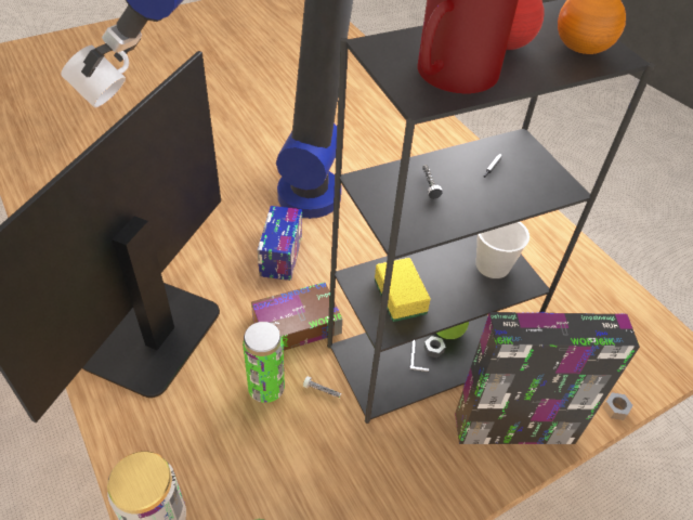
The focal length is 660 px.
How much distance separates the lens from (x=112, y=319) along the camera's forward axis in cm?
103.2

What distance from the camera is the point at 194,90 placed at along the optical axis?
1038 millimetres

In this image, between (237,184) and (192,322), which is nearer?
(192,322)

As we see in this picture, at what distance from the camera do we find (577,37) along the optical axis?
0.71 meters

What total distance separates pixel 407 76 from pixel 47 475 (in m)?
1.47

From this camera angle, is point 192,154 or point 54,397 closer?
point 54,397

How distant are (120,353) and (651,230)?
1.94 meters

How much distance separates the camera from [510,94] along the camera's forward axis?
0.68m

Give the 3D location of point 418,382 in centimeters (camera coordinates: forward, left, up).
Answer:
(113.9, -12.5, -21.3)

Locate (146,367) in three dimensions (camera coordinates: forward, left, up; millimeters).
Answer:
(1129, 343, -185)

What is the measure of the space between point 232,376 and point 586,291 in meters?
0.71

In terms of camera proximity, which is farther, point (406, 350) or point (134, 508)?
point (406, 350)

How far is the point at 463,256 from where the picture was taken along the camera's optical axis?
1072 mm

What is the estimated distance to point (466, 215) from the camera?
84.8cm

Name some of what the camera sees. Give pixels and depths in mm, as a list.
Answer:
- mug (465,43): 639 mm
- jar (264,362): 1010 mm
- nut (619,401): 1129 mm

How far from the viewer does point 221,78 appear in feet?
5.71

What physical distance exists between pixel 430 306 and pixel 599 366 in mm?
252

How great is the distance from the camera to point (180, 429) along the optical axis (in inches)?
41.98
